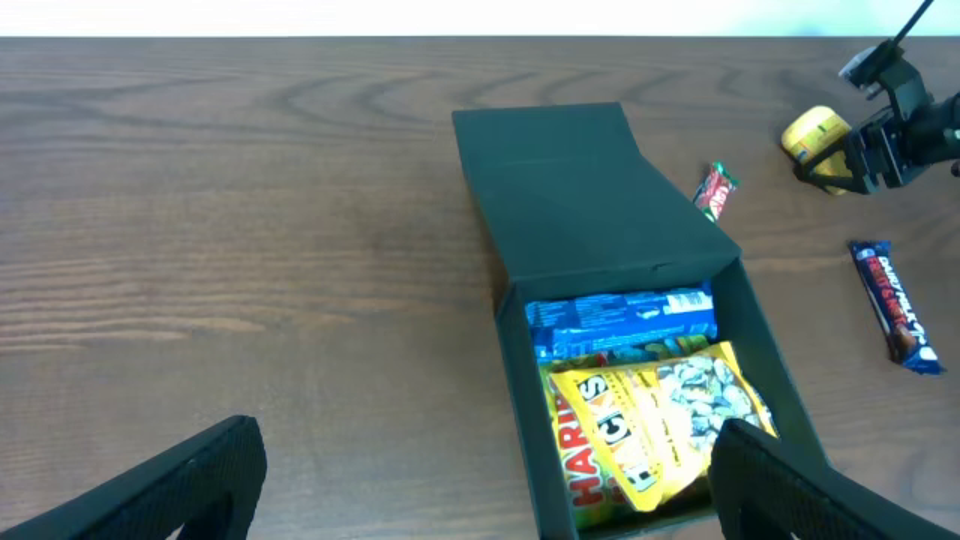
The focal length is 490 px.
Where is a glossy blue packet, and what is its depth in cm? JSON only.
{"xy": [911, 350], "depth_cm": 45.0}
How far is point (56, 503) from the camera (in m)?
0.334
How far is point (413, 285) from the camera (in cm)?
43.7
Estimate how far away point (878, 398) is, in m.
0.447
